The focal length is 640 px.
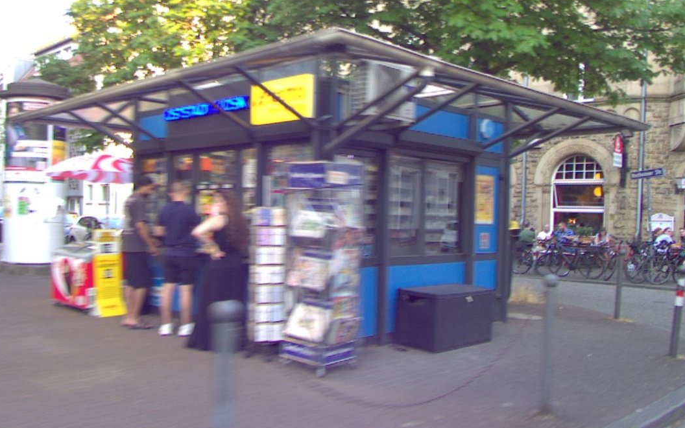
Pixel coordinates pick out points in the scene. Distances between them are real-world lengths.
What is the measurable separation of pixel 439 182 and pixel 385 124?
1.86 metres

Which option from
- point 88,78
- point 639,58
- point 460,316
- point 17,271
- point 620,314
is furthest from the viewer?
point 88,78

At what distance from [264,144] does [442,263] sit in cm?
258

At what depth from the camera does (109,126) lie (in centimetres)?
962

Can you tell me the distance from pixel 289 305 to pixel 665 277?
15.6m

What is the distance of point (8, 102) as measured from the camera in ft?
43.3

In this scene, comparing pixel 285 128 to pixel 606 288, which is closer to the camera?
pixel 285 128

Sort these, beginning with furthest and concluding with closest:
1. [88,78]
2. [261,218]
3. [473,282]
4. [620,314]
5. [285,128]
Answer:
[88,78], [620,314], [473,282], [285,128], [261,218]

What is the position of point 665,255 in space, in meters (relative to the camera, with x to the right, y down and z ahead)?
(8.09, 1.02, 17.65)

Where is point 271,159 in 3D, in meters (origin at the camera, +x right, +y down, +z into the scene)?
(-0.77, -0.56, 6.90)

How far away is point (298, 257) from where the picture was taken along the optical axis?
5.96 meters

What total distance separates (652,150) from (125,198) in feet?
62.8

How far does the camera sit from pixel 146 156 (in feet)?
28.0

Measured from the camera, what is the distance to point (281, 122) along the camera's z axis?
6504 millimetres

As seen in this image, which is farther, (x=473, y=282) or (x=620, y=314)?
(x=620, y=314)

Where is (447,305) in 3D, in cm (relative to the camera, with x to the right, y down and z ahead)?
(105, 91, 681)

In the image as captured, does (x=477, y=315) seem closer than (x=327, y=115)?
No

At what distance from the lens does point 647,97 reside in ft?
72.0

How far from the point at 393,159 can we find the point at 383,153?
0.13 meters

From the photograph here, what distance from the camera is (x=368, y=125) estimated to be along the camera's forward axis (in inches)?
257

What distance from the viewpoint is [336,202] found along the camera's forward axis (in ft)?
18.7

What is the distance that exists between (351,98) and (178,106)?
2473 millimetres

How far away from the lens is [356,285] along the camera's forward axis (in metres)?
5.75
